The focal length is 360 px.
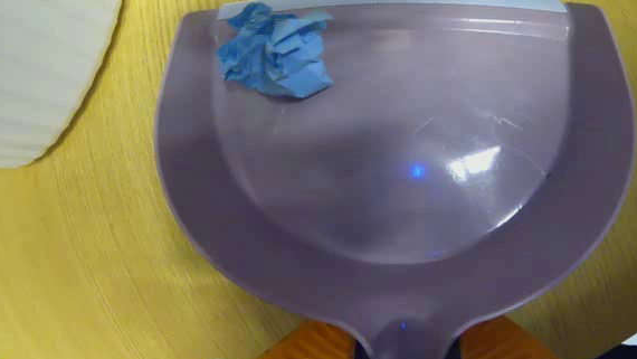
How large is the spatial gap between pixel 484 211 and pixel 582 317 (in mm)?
98

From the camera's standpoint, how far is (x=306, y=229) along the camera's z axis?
159 millimetres

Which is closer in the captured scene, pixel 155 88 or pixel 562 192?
pixel 562 192

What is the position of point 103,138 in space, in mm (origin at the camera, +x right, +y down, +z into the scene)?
(-139, -27, 196)

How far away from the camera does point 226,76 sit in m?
0.166

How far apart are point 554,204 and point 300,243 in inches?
4.43

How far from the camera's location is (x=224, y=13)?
0.537 ft

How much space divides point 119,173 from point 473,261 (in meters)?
0.197

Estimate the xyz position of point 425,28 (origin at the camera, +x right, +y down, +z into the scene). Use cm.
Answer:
(4.8, -8.2, 15.1)

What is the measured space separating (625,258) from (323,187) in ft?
0.558

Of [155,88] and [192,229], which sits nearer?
[192,229]

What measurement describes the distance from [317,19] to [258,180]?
0.289 ft

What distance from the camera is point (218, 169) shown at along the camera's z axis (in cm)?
16.1

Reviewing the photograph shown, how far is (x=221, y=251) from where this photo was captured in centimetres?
12.8

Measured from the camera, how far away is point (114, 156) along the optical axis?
0.636 feet

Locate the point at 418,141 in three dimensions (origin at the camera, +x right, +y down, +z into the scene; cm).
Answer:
(4.5, -1.9, 15.5)

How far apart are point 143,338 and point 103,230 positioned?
0.254ft

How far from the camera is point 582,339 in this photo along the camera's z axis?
14.1 centimetres

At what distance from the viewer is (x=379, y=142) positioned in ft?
0.520

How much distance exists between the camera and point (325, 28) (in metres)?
0.157
